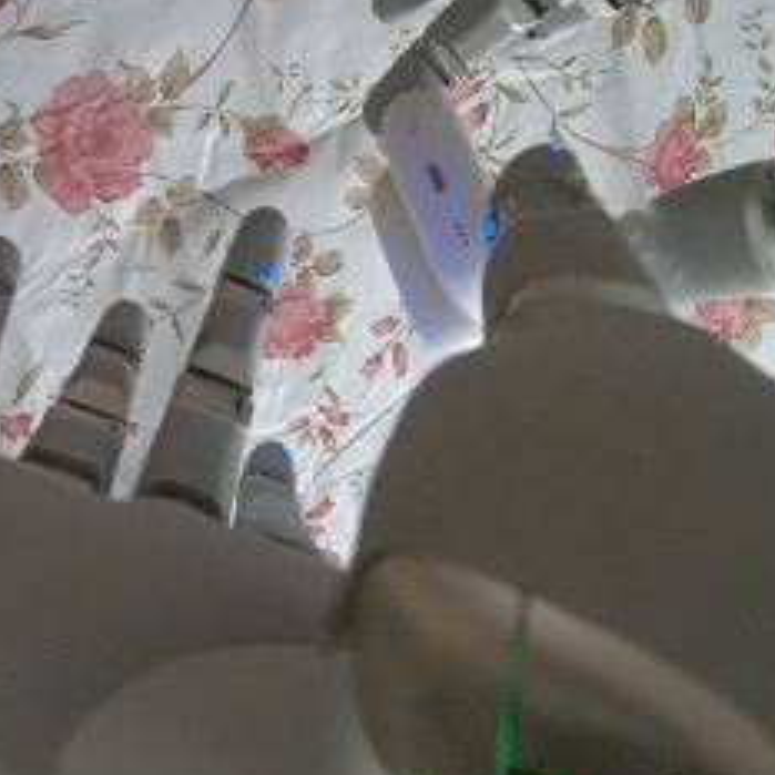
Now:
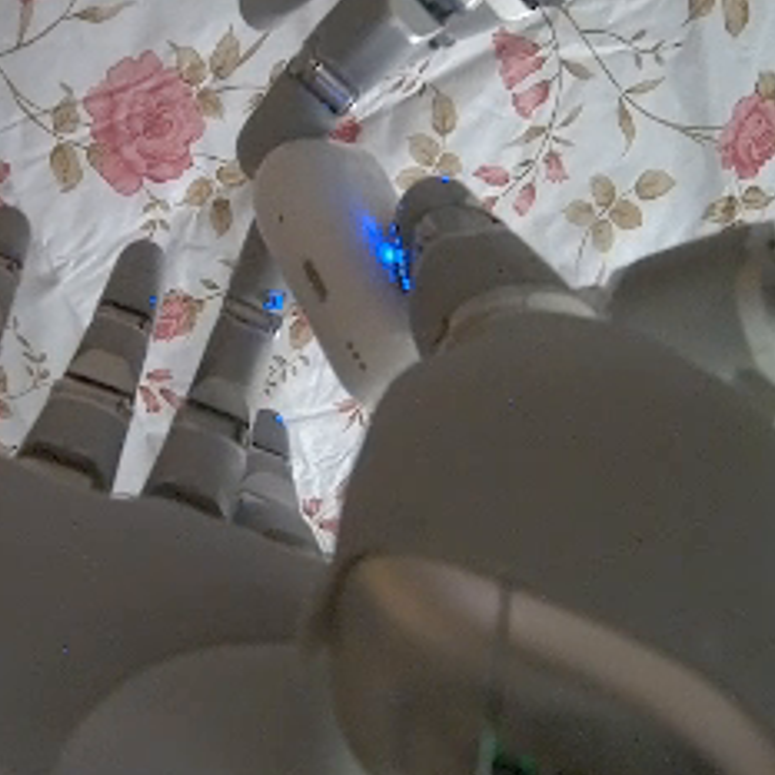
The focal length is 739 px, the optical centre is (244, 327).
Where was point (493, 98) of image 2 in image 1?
hidden
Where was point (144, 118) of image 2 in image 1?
[93, 137]
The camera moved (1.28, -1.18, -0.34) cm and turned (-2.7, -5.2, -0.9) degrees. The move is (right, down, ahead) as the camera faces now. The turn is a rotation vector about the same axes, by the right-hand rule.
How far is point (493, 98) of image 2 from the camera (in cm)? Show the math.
Same point in image 1: hidden, so can't triangulate
Depth ≈ 48.1 cm
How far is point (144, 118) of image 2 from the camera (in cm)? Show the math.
Same point in image 1: (93, 137)
Lens distortion: small, but non-square pixels can throw off triangulation
Depth ≈ 49.2 cm
